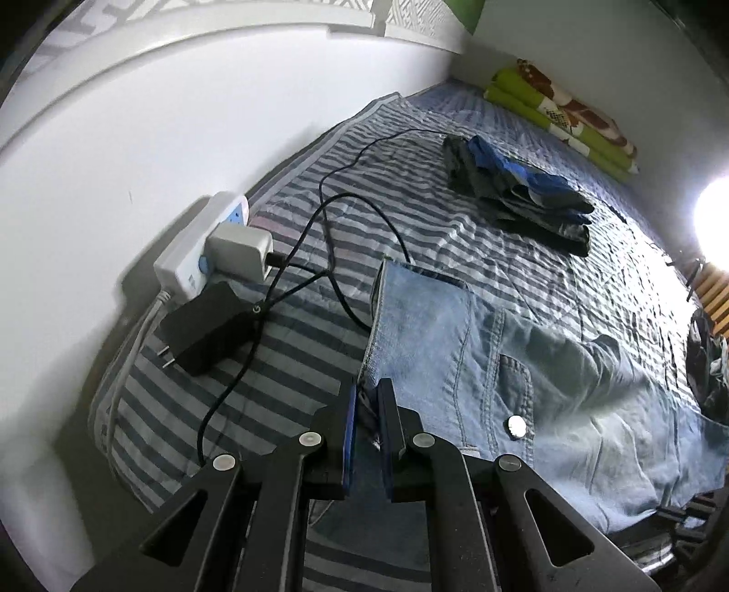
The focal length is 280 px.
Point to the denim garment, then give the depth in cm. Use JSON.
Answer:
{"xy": [524, 364], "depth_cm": 22.2}

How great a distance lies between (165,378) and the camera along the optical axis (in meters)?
0.178

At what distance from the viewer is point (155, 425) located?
15.8cm

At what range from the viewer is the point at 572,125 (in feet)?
2.761

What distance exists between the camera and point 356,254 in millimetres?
279

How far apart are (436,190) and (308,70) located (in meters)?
0.248

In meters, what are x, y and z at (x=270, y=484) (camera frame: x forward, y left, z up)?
(0.059, 0.024, -0.044)

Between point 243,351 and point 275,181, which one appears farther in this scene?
point 275,181

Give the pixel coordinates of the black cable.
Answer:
(330, 241)

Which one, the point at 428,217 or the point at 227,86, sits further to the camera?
the point at 428,217

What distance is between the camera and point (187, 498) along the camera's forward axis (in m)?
0.050

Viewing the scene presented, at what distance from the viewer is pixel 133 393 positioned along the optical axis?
164 mm

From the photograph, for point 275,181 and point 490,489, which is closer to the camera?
point 490,489

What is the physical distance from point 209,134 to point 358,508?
0.336 metres

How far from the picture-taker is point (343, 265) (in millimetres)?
270

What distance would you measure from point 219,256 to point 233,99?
161mm

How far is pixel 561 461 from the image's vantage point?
0.181 metres

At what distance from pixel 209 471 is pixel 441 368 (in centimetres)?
15.5

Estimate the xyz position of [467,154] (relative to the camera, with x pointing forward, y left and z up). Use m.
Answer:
(0.361, -0.153, 0.235)
